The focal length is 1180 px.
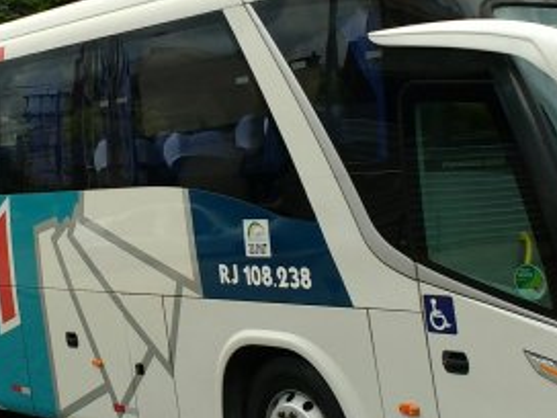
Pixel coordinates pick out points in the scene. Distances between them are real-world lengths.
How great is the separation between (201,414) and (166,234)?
1.08 m

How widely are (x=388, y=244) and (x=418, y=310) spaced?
36cm

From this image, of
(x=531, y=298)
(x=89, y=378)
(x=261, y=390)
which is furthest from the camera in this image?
(x=89, y=378)

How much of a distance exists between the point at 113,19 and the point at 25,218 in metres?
1.67

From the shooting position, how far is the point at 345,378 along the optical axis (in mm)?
5948

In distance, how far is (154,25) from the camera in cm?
722

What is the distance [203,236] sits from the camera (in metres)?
6.80

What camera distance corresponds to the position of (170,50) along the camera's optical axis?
709cm

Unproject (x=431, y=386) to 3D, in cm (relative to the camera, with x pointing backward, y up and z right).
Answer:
(-551, -82, 71)

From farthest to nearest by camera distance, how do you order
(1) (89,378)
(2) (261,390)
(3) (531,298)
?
(1) (89,378)
(2) (261,390)
(3) (531,298)

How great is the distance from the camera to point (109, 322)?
299 inches

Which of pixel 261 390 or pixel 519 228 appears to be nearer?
pixel 519 228

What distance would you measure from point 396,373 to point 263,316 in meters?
0.99

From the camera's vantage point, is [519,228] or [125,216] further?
[125,216]

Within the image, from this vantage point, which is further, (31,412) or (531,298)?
(31,412)

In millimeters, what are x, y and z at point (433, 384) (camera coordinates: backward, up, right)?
(-5506, -811, 718)

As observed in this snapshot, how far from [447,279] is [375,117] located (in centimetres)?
90

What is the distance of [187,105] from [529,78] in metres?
2.45

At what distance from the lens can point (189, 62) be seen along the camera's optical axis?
6944mm

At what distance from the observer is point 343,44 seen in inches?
235

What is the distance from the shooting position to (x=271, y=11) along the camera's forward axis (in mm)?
6366

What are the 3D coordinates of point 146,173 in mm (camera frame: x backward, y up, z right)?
(-7241, 220, -805)

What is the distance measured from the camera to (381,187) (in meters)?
5.73
